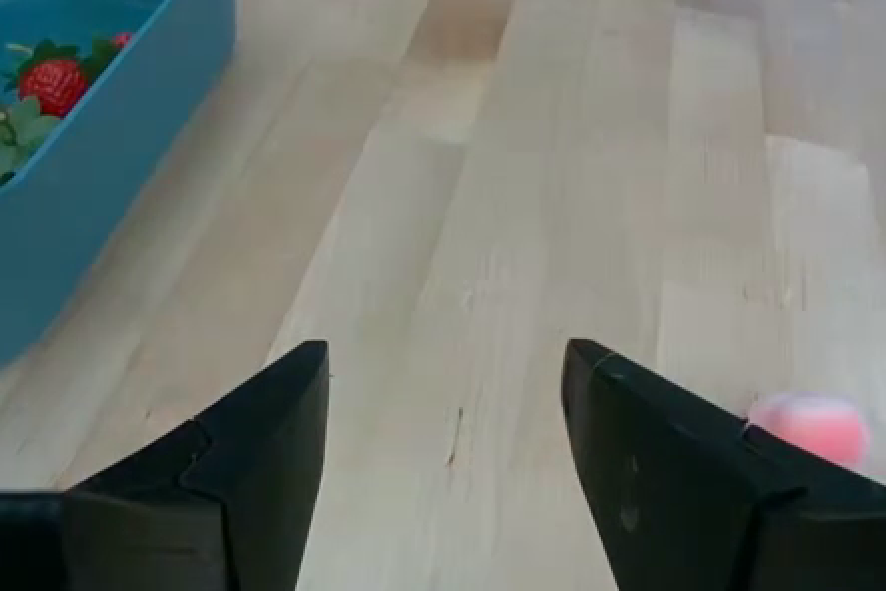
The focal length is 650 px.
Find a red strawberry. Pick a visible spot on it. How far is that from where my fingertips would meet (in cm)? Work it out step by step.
Where the fingertips would meet: at (444, 375), depth ≈ 11.0 cm
Red strawberry: at (52, 82), depth ≈ 28.1 cm
Ahead = object depth - fingertip depth = 28.1 - 11.0 = 17.1 cm
Right of the fingertips ≈ -15.5 cm
Down from the fingertips ≈ -9.8 cm
Straight-line distance = sqrt(ahead^2 + right^2 + down^2) = sqrt(17.1^2 + (-15.5)^2 + (-9.8)^2) = 25.1 cm
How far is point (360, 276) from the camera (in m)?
0.263
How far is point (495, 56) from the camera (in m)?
0.350
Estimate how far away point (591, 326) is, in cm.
25.3
